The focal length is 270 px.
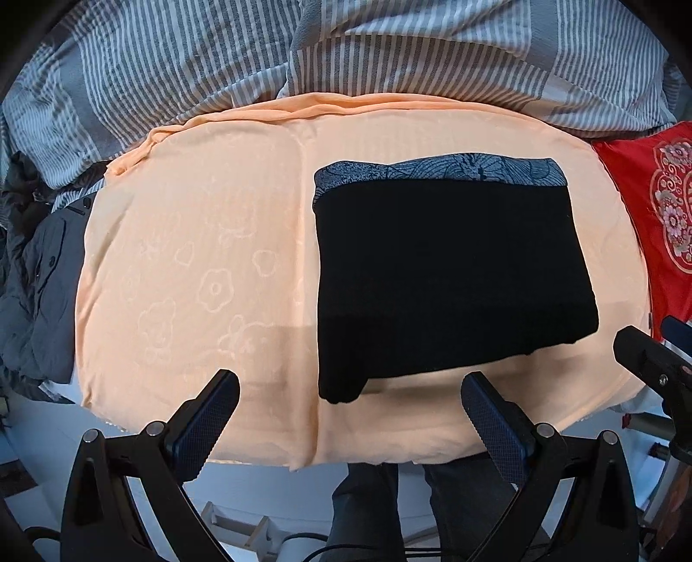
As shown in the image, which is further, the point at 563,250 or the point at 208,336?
the point at 208,336

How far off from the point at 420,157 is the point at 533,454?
34.1 centimetres

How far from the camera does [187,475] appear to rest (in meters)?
0.06

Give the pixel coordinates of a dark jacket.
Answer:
[39, 281]

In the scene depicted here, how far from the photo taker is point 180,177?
0.32 meters

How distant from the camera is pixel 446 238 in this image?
0.636 ft

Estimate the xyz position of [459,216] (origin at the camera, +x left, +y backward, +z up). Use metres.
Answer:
(-0.090, -0.196, 0.063)

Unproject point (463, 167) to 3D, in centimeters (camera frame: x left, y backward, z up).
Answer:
(-10.3, -20.4, 11.4)

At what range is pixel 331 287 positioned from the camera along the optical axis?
19.7 centimetres

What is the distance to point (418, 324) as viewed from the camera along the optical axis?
18.6 cm

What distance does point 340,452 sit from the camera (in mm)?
267

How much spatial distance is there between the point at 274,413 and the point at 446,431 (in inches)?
7.43

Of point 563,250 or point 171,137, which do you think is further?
point 171,137

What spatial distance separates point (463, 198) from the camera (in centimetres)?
19.9

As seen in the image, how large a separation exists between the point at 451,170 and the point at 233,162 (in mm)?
292

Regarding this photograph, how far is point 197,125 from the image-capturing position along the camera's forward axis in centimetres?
32.7

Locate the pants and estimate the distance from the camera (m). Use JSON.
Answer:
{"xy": [450, 277], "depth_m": 0.189}

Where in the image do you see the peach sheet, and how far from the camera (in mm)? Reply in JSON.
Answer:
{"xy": [203, 242], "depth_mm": 297}

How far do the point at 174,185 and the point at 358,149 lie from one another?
0.28 meters

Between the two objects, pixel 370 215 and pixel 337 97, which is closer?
pixel 370 215

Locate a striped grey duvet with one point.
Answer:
(346, 56)
